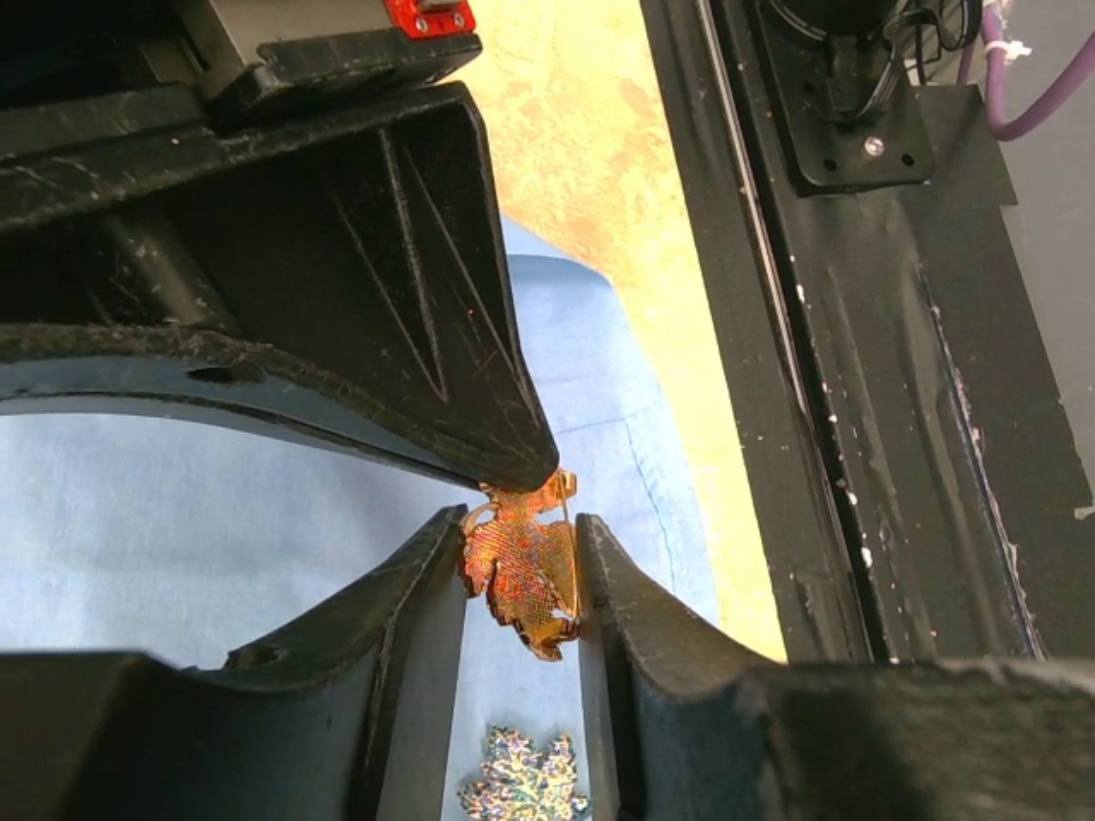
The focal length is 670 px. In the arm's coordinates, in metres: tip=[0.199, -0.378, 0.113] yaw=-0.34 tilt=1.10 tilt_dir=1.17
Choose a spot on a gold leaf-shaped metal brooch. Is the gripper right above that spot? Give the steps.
Gold leaf-shaped metal brooch: pixel (522, 573)
Where the gripper would land: (521, 525)
Gap right in the picture ≈ 0.000 m
Gap up in the picture ≈ -0.011 m
Picture right, in the arm's axes = (cos(yaw), sin(yaw)) = (cos(-0.34), sin(-0.34)) = (0.943, -0.333)
Picture up, in the arm's axes = (-sin(yaw), cos(yaw)) = (0.333, 0.943)
Move = gap right × picture right + gap up × picture up = 0.000 × (0.943, -0.333) + (-0.011) × (0.333, 0.943) = (-0.004, -0.010) m
New position = tip + move = (0.199, -0.378) + (-0.004, -0.010) = (0.195, -0.388) m
Distance to move = √((-0.004)² + (-0.010)²) = 0.011 m
Lined up (within 0.02 m)? 0.011 < 0.02, so yes
